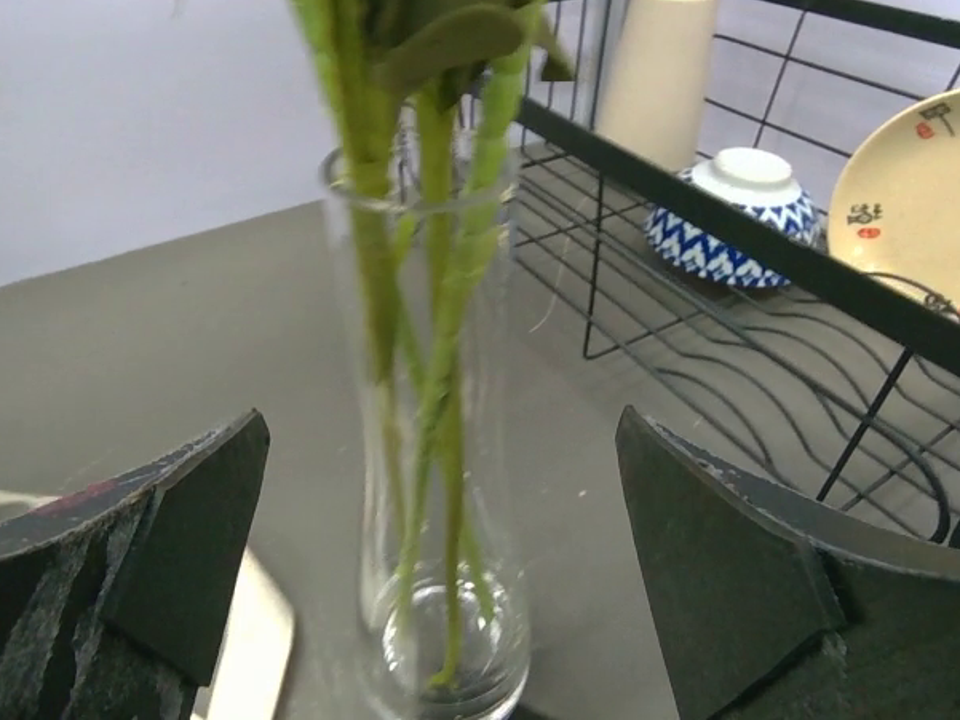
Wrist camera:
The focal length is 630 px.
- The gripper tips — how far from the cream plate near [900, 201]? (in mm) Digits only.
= 390
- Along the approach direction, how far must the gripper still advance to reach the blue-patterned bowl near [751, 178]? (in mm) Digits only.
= 252
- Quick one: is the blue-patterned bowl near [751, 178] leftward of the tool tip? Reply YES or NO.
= NO.
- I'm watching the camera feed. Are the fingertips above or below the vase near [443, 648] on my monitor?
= Above.
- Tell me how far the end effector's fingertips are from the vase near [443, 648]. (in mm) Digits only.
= 109
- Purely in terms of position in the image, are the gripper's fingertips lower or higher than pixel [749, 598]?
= Higher.
